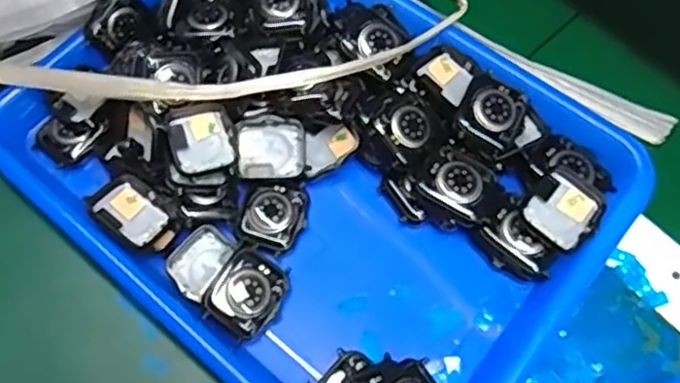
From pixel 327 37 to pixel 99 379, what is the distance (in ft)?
0.790

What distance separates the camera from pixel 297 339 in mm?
374

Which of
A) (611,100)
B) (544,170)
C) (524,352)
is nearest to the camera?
(524,352)

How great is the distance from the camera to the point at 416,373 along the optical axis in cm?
34.7

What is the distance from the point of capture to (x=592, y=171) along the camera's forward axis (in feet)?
1.299

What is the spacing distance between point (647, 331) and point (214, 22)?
30.4 centimetres

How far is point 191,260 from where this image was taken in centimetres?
38.2

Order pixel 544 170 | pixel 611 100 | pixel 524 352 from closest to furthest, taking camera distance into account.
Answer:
pixel 524 352 → pixel 544 170 → pixel 611 100

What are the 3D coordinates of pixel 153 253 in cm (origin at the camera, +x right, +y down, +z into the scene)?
(-10.6, 3.4, 37.8)

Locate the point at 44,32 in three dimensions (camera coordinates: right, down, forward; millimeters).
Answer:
(-196, -105, 429)

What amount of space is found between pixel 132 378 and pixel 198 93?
0.159m

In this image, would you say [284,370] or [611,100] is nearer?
[284,370]

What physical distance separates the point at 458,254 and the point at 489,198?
0.037 meters

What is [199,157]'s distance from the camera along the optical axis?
0.384 m

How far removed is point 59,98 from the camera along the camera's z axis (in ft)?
1.341

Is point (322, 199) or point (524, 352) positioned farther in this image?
point (322, 199)

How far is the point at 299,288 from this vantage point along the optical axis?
0.387m

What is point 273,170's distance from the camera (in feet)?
1.311

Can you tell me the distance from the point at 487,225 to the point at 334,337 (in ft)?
0.339

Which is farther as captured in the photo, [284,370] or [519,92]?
[519,92]

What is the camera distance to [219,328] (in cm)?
36.1

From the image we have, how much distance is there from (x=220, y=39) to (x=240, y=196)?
10.0 cm

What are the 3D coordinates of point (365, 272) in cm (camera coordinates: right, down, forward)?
(1.4, 4.5, 38.8)
